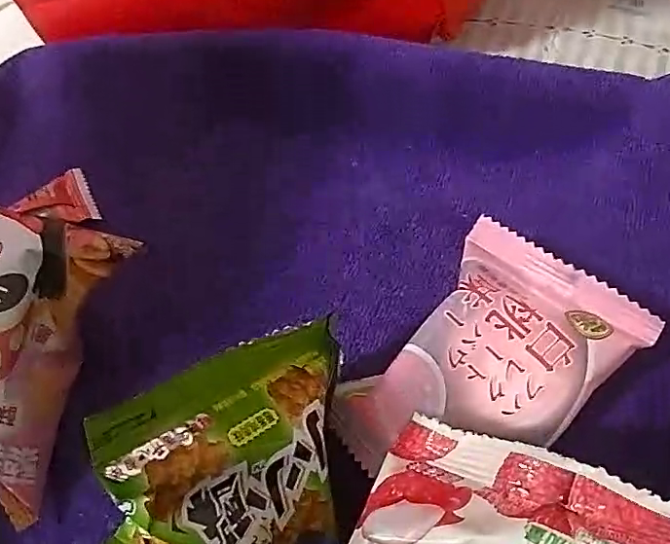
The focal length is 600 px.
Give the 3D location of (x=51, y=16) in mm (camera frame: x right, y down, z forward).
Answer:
(-150, -134, 262)

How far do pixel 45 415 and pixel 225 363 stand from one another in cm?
8.4

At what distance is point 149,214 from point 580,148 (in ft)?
0.475

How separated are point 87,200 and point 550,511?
20.4cm

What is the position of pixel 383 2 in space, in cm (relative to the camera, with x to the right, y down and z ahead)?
(1.2, -9.6, 19.8)

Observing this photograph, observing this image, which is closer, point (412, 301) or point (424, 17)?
point (412, 301)

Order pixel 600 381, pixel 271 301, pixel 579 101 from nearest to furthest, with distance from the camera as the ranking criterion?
1. pixel 600 381
2. pixel 579 101
3. pixel 271 301

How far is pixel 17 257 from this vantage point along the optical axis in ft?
0.490

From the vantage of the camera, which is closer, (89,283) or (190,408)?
(190,408)

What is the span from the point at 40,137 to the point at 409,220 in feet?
0.598

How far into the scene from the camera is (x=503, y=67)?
0.534 ft

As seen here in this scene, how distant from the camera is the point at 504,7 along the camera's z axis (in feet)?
0.768

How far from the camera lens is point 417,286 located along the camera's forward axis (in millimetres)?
160

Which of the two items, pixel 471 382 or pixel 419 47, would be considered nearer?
pixel 471 382

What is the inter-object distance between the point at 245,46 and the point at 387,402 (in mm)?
136

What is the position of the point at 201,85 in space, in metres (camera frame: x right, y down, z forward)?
(-0.051, -0.069, 0.210)

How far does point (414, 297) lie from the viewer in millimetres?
159

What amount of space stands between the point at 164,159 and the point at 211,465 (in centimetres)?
14.2

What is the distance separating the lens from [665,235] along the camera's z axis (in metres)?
0.132

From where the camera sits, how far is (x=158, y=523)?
0.319 feet

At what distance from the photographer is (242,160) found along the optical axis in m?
0.203

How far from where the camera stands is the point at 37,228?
0.155 m

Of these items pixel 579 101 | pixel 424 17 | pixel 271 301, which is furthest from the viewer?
pixel 424 17
